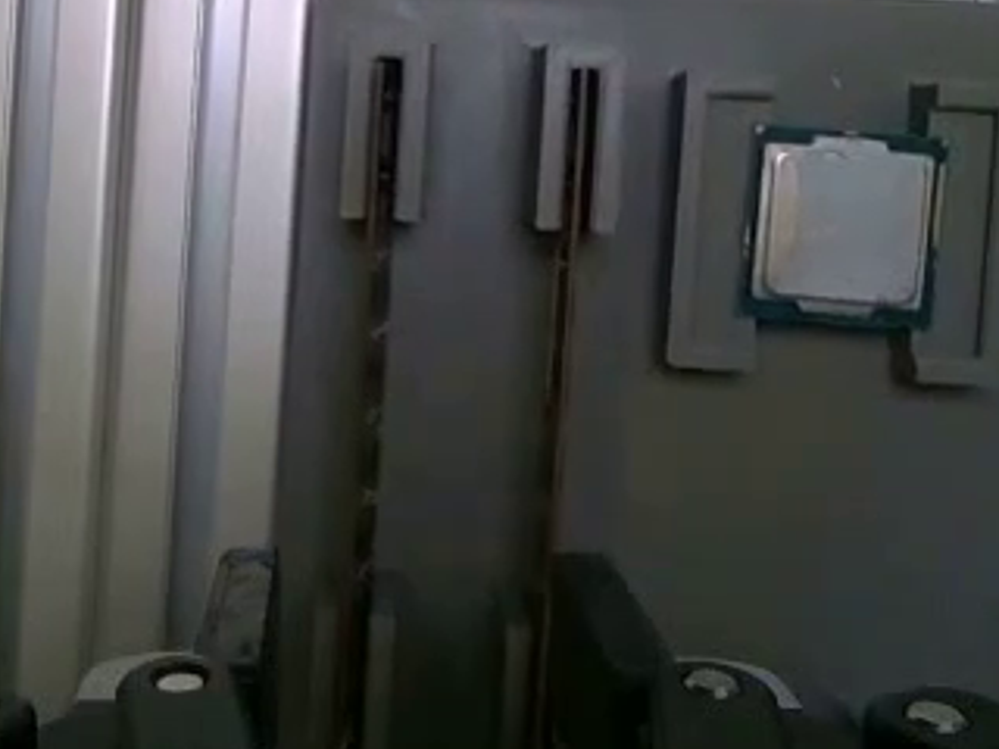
What's the distance from my viewpoint to the fixture at column 800, row 507 in mm?
Answer: 244 mm
Is the breadth of the CPU chip at column 844, row 229 smaller than 20 mm?
Answer: no
Camera distance of the ram at column 379, row 145 in mm?
Answer: 234 mm
What depth does the camera see the CPU chip at column 844, row 229 at in mm?
Answer: 229 mm
